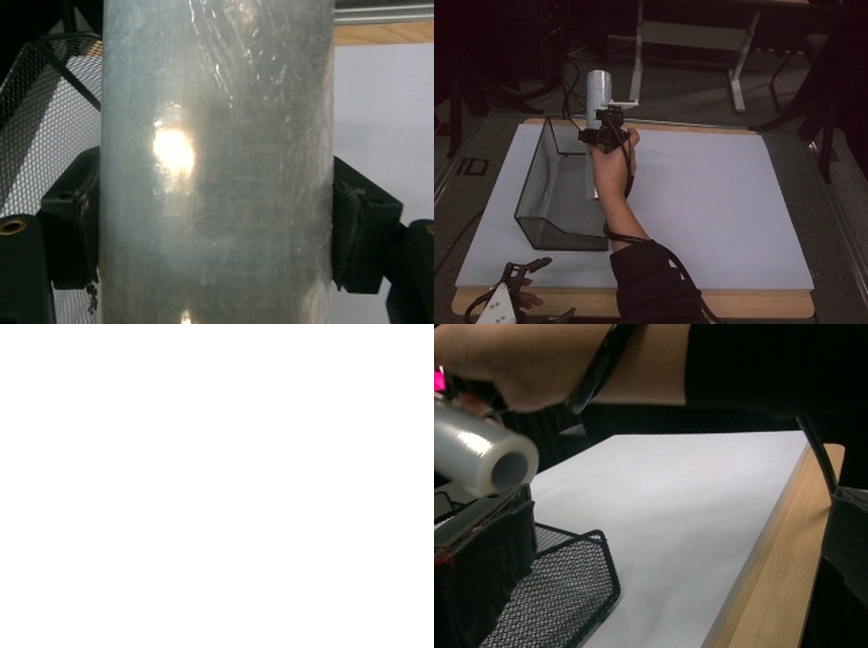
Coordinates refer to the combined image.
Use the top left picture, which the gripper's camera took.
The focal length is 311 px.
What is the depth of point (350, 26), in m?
0.317
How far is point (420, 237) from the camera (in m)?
0.063
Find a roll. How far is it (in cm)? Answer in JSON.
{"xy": [216, 160], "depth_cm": 6.4}
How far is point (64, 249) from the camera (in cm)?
7.2
